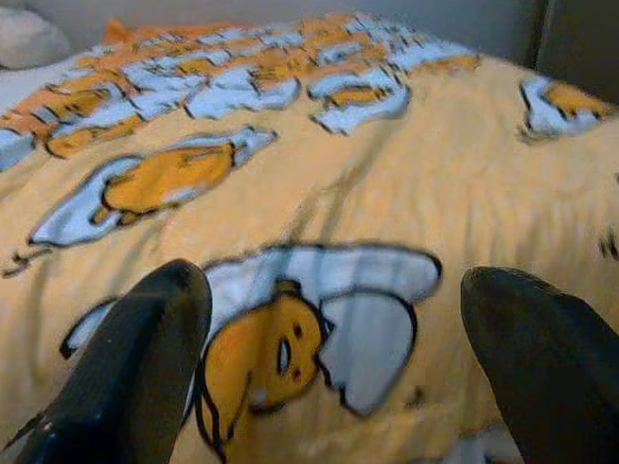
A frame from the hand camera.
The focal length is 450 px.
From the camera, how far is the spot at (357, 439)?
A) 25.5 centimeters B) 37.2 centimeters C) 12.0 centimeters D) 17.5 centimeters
B

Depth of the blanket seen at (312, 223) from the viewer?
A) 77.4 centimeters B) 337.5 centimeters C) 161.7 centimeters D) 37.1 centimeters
D

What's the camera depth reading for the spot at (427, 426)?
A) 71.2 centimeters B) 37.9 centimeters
B

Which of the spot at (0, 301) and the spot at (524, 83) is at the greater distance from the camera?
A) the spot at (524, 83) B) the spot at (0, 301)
A

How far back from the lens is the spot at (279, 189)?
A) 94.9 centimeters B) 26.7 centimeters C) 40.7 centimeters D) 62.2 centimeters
C

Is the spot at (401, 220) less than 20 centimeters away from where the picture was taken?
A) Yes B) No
B

